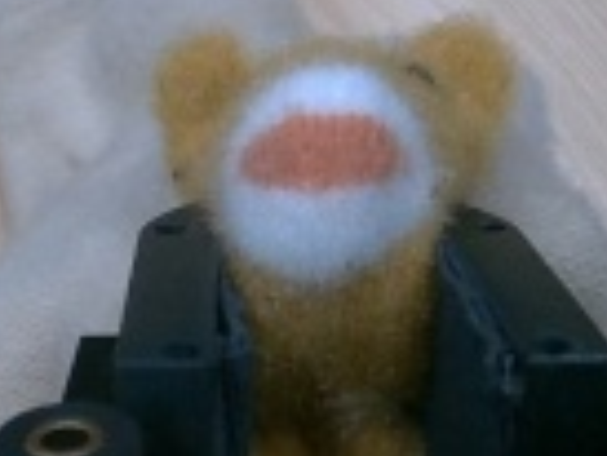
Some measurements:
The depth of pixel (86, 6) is 26.6 centimeters.
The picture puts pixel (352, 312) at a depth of 8.8 centimeters.
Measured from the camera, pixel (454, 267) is 9.0 centimeters away.
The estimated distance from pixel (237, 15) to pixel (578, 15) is 10.5 centimeters.
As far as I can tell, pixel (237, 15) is 25.1 centimeters from the camera.
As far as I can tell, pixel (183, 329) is 7.6 centimeters from the camera.
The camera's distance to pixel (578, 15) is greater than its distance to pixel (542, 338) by 21.2 centimeters.
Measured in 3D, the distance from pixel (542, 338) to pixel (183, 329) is 2.8 centimeters.
